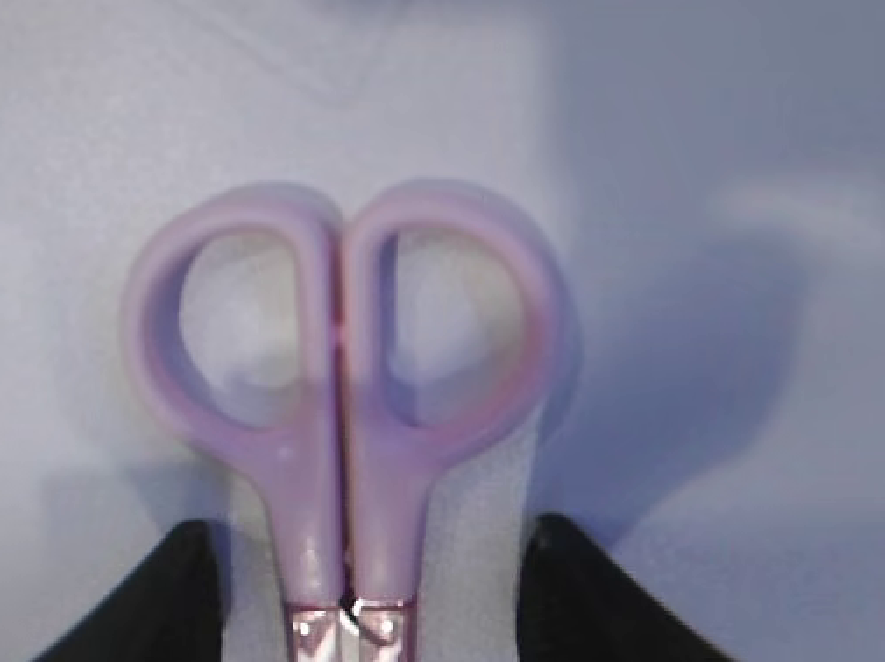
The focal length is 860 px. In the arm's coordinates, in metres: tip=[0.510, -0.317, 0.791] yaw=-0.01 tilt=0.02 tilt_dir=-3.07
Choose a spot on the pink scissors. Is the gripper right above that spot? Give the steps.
Pink scissors: pixel (344, 414)
Spot straight below the gripper: (365, 543)
Error right in the image ≈ -0.003 m
Error up in the image ≈ 0.022 m
Image right, in the arm's axes = (cos(yaw), sin(yaw)) = (cos(-0.01), sin(-0.01)) = (1.000, -0.010)
Image up, in the arm's axes = (-sin(yaw), cos(yaw)) = (0.010, 1.000)
Move = error right × image right + error up × image up = -0.003 × (1.000, -0.010) + 0.022 × (0.010, 1.000) = (-0.003, 0.022) m
New position = tip + move = (0.510, -0.317) + (-0.003, 0.022) = (0.507, -0.295) m
Distance to move = √((-0.003)² + 0.022²) = 0.022 m
Lined up (within 0.02 m)? 0.022 ≥ 0.02, so no
